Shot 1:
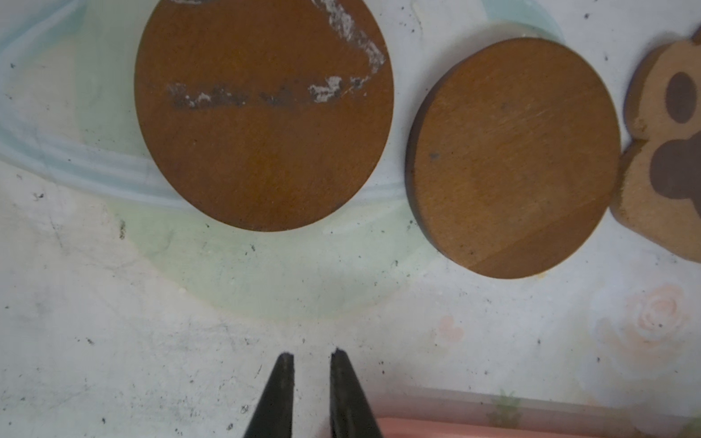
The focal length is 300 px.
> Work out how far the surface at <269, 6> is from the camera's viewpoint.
Its depth is about 11.7 cm.
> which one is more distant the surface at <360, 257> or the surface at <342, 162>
Probably the surface at <360, 257>.
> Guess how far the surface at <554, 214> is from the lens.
Approximately 16.9 cm.
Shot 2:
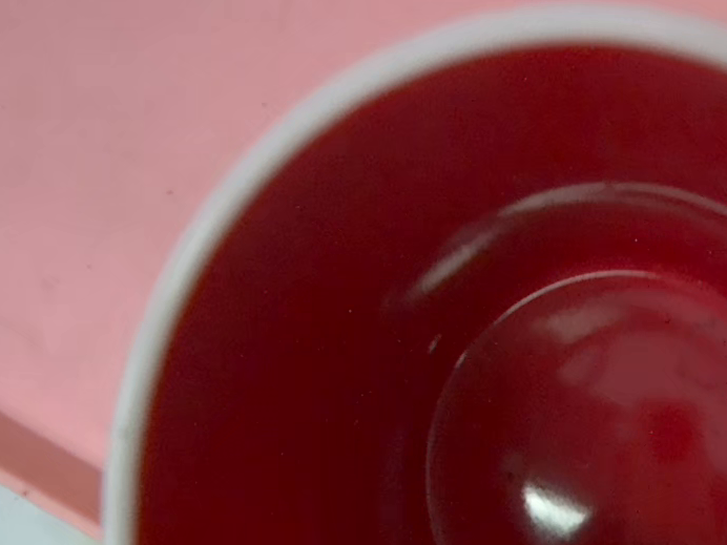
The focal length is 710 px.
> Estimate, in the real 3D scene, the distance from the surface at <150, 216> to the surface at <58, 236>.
Looks like 2.2 cm.
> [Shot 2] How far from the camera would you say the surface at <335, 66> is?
That's 16.6 cm.
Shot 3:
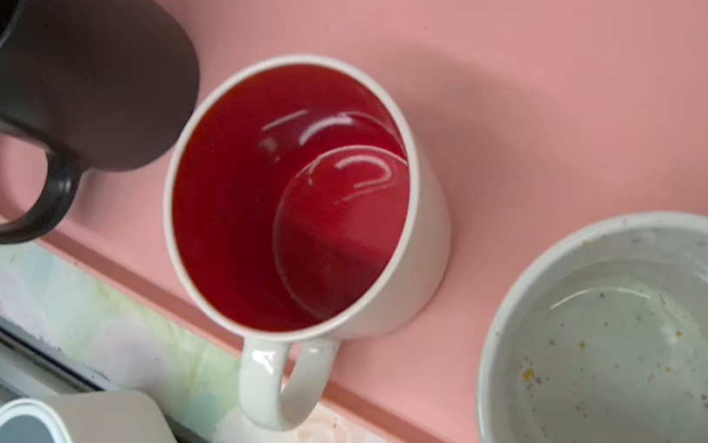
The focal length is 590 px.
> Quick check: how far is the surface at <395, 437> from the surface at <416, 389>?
Approximately 2.2 cm.
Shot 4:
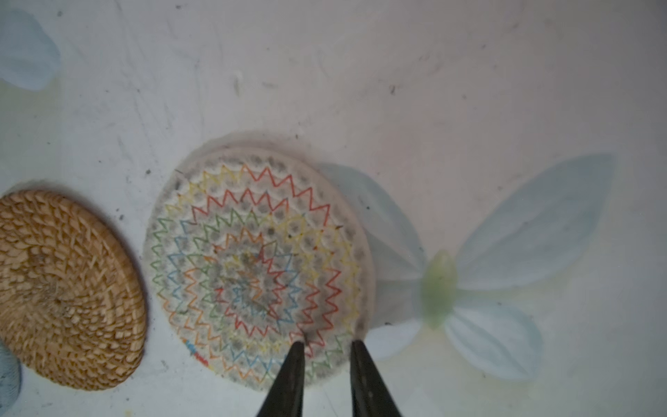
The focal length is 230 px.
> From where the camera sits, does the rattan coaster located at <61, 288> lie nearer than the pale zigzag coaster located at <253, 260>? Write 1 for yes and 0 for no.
0
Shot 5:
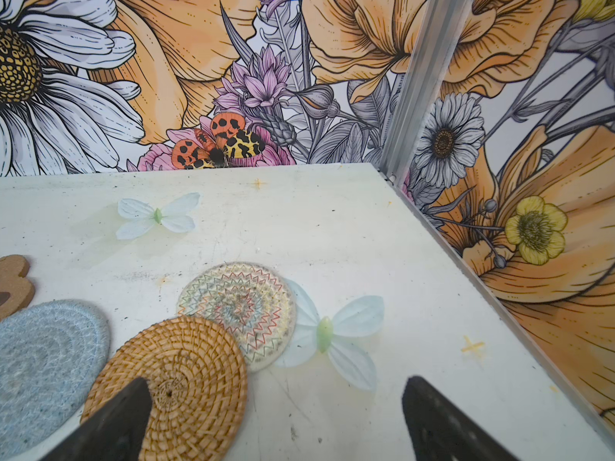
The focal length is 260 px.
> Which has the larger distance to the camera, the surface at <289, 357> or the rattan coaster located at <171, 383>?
The surface at <289, 357> is deeper.
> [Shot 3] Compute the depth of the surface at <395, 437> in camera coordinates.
It's roughly 22.9 cm from the lens.
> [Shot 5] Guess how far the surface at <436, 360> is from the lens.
About 21.6 cm from the camera.
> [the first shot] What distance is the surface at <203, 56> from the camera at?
Roughly 11.4 cm.
